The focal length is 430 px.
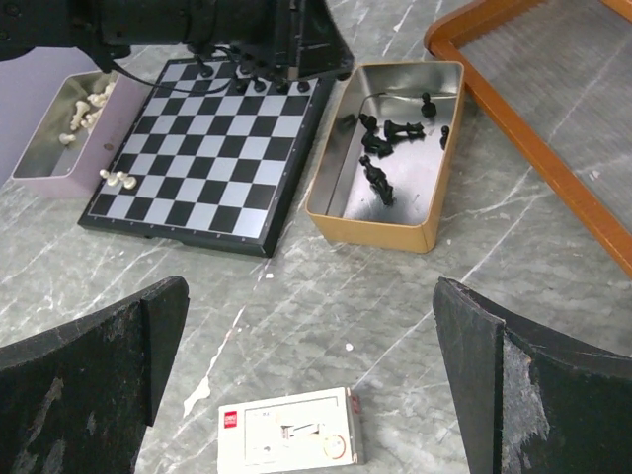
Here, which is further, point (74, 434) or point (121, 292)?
point (121, 292)

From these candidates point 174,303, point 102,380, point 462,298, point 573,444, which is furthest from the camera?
point 174,303

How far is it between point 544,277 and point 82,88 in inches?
27.51

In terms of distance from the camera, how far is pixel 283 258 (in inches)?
17.37

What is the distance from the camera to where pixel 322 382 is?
0.37m

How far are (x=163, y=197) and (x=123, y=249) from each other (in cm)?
8.0

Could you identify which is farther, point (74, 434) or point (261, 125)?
point (261, 125)

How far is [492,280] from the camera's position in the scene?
361mm

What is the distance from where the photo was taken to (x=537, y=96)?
1.402 ft

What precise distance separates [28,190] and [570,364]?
75.0 centimetres

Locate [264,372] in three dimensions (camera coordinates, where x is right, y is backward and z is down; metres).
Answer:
(-0.047, -0.393, 0.124)

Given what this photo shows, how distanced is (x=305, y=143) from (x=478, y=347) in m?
0.41

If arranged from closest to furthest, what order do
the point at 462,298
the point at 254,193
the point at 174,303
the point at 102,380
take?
the point at 102,380 → the point at 462,298 → the point at 174,303 → the point at 254,193

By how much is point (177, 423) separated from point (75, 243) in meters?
0.29

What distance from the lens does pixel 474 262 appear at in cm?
37.4

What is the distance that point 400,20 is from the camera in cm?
54.7

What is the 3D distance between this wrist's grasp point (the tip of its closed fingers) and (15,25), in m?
0.20

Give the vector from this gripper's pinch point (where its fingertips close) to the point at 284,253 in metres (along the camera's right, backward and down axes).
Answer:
(-0.030, -0.294, -0.001)

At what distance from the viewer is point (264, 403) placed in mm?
344

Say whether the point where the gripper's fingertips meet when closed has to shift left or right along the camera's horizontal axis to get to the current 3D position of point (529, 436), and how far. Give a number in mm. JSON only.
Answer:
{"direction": "right", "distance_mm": 42}

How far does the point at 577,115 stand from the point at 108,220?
53.1 cm

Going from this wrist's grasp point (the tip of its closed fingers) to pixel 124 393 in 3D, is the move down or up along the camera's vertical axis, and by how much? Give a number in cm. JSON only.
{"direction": "down", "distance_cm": 2.0}

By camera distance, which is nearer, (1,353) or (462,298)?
(1,353)

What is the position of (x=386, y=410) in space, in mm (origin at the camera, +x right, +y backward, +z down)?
(57, -344, 139)

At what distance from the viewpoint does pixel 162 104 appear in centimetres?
60.3

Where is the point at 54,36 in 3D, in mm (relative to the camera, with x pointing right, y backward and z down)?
(-136, -223, -104)

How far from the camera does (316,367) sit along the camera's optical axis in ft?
1.24
